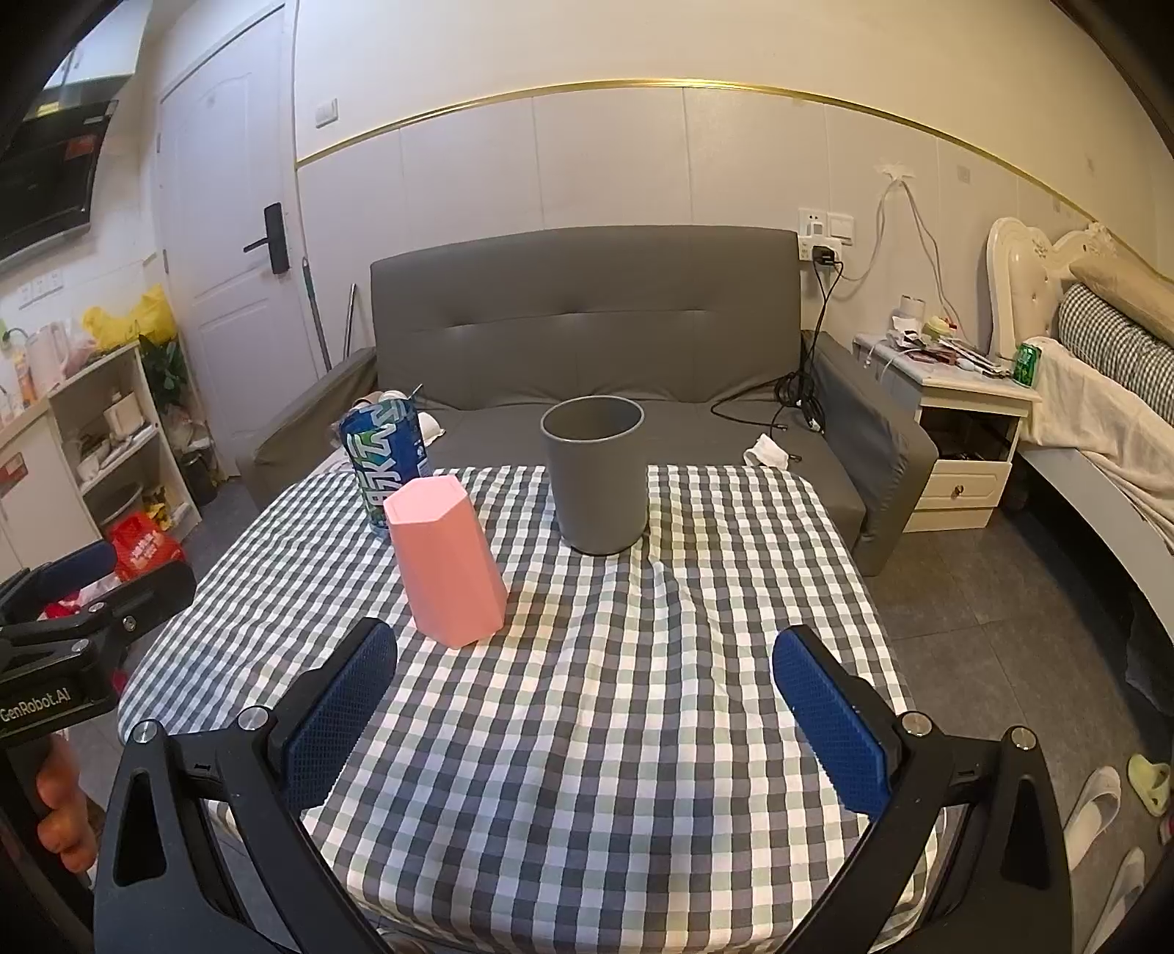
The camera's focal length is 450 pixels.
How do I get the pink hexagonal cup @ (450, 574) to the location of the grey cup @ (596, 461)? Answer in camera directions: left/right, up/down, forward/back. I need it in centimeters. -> 8.4 to the right; 6.6 up; 4.0 forward
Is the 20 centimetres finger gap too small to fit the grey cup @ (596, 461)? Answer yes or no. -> no
